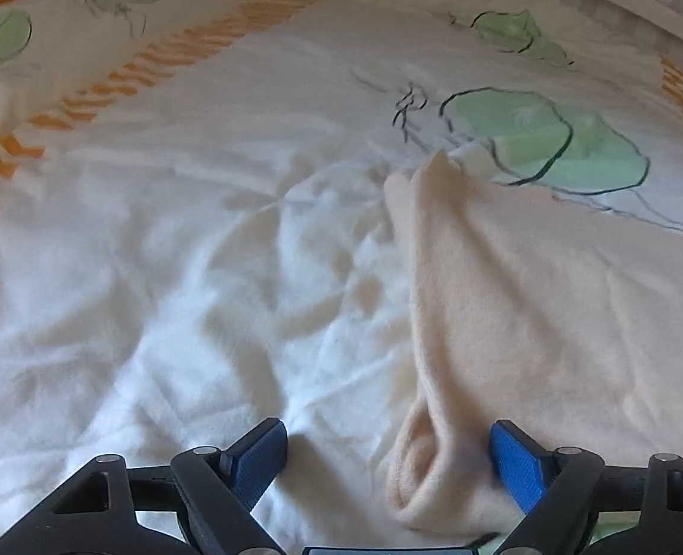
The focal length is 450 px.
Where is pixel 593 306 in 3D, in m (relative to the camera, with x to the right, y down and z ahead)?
(0.128, 0.012, 0.200)

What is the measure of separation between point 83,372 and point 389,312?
5.23 inches

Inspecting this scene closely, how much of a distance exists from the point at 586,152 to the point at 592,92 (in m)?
0.310

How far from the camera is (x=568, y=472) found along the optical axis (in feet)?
0.253

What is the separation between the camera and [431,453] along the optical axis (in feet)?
0.442

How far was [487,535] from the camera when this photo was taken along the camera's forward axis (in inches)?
4.64

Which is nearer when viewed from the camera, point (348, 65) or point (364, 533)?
point (364, 533)

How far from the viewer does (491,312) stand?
17.9cm

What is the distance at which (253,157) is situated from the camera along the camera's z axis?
10.97 inches

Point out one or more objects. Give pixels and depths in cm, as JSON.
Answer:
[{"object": "big bed cover", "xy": [155, 285], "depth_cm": 19.0}, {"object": "peach sweater", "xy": [602, 334], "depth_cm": 18.7}]

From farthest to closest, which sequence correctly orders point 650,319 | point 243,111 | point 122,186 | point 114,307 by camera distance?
point 243,111, point 122,186, point 650,319, point 114,307

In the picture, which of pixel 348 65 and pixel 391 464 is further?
pixel 348 65

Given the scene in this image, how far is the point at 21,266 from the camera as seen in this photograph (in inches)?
7.37

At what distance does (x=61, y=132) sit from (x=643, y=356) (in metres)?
0.426

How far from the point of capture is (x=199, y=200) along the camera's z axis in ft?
0.781

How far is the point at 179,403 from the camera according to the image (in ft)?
0.489

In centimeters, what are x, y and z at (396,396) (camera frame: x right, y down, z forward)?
(2.0, 4.5, 16.3)

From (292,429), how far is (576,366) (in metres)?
0.124
